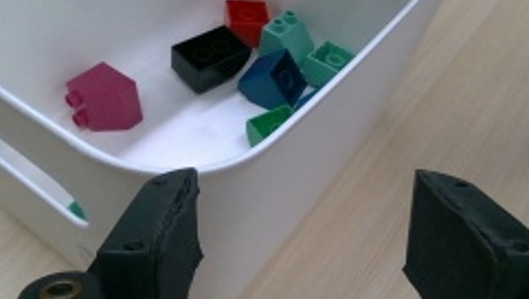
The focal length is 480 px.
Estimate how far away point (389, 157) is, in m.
0.332
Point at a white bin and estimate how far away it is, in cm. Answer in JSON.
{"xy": [5, 3], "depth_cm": 24.0}
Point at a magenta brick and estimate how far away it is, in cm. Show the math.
Position in the image: (102, 97)
Endpoints: (69, 104), (136, 91)
Span in the image = sqrt((136 - 69)^2 + (104 - 91)^2) = 68 px
Actual span: about 4.0 cm
Depth = focal length * actual span / span in the image = 480 * 4.0 / 68 = 28.2 cm
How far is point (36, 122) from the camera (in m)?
0.126
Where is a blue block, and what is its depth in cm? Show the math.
Position in the image: (273, 84)
Endpoints: (255, 63), (294, 102)
Span in the image = sqrt((294 - 255)^2 + (102 - 63)^2) = 55 px
Actual span: about 3.8 cm
Depth = focal length * actual span / span in the image = 480 * 3.8 / 55 = 33.2 cm
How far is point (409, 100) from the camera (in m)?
0.369
